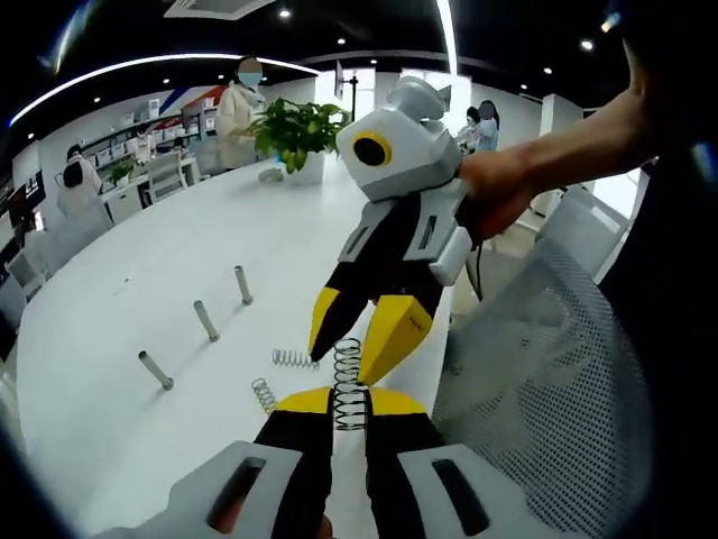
The potted plant at (x=295, y=128) — depth? around 0.624m
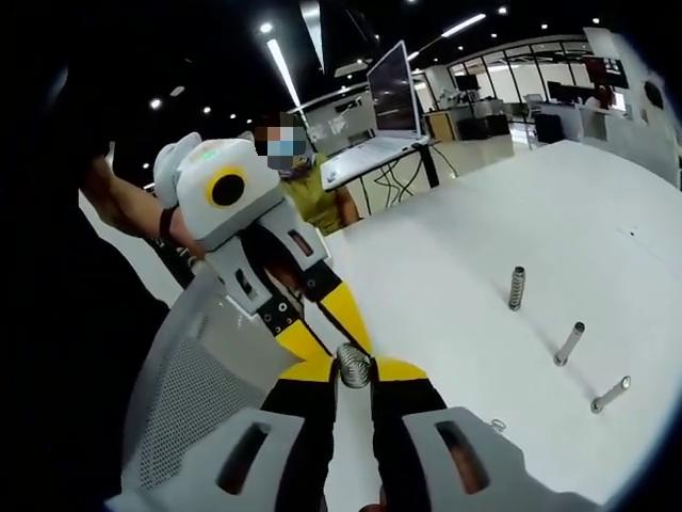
Point (x=431, y=265) — depth? around 0.338m
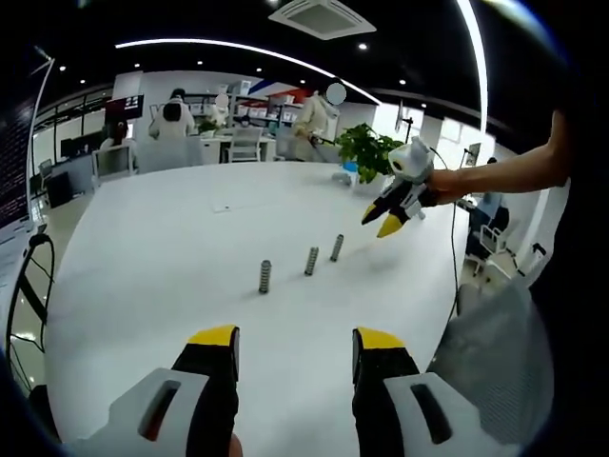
The green leafy plant at (x=366, y=153) — depth? around 0.776m
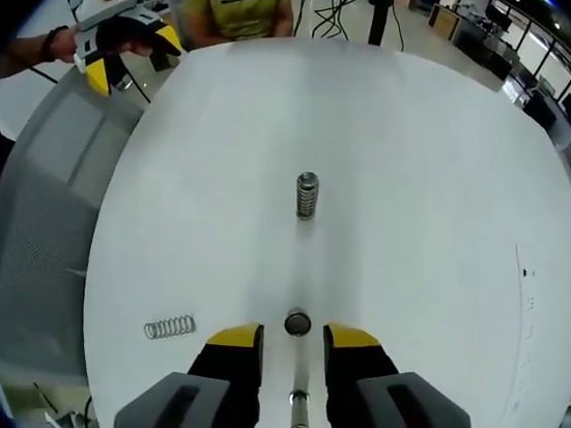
Point (x=268, y=262) — depth? around 0.182m
